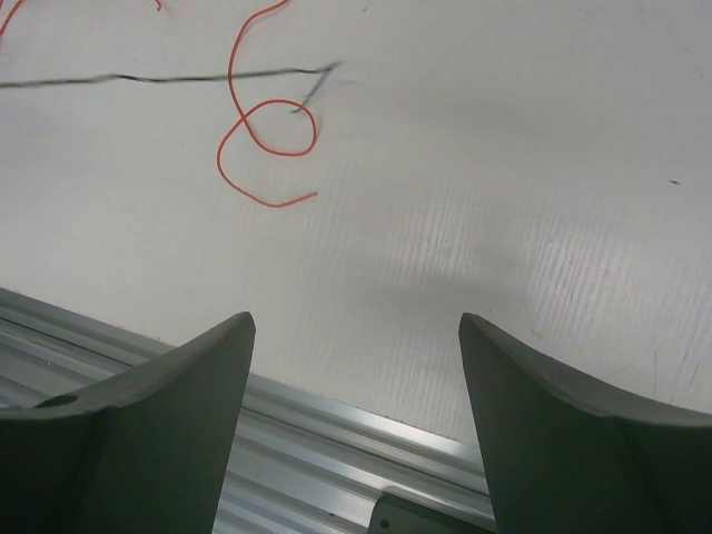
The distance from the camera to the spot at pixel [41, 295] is 0.372 m.
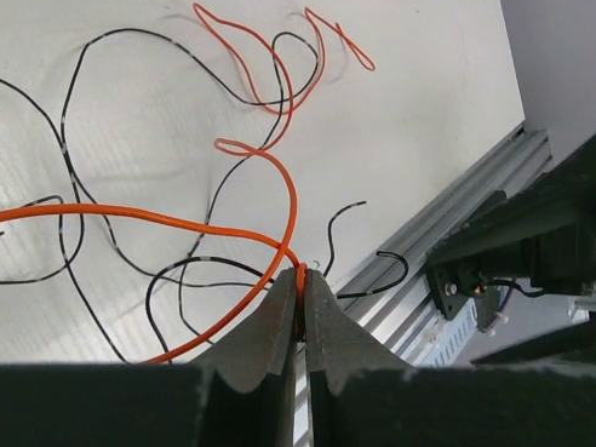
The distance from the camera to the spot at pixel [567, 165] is 0.159 m.
